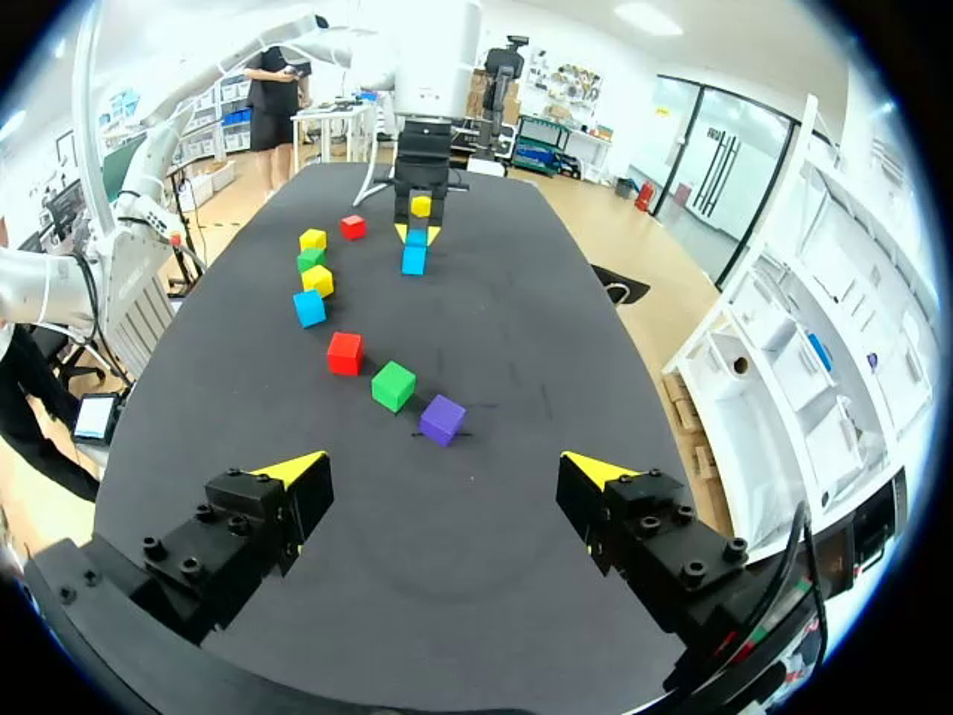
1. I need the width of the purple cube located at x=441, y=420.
The estimated width of the purple cube located at x=441, y=420 is 3.2 centimetres.
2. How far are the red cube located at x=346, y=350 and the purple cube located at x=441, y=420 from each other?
The purple cube located at x=441, y=420 lies at a distance from the red cube located at x=346, y=350 of about 11.7 centimetres.
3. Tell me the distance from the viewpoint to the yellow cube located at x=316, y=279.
The distance from the camera to the yellow cube located at x=316, y=279 is 36.2 centimetres.
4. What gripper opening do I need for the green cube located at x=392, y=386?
The breadth of the green cube located at x=392, y=386 is about 3.5 centimetres.
